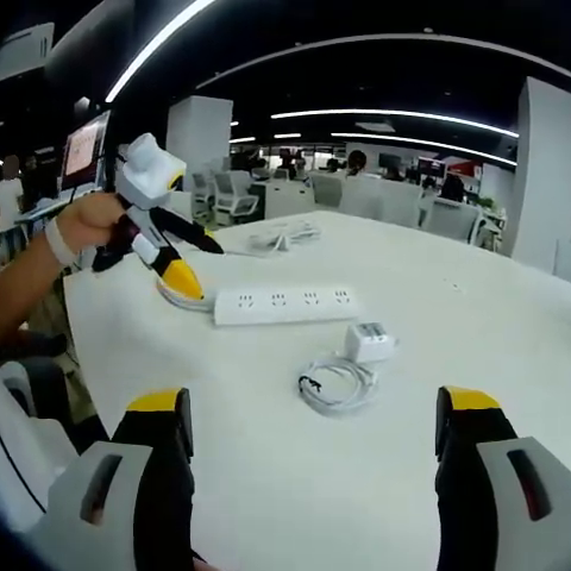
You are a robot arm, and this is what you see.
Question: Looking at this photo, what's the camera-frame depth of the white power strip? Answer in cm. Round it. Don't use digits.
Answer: thirty-two centimetres

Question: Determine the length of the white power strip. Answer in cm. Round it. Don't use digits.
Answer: twenty centimetres

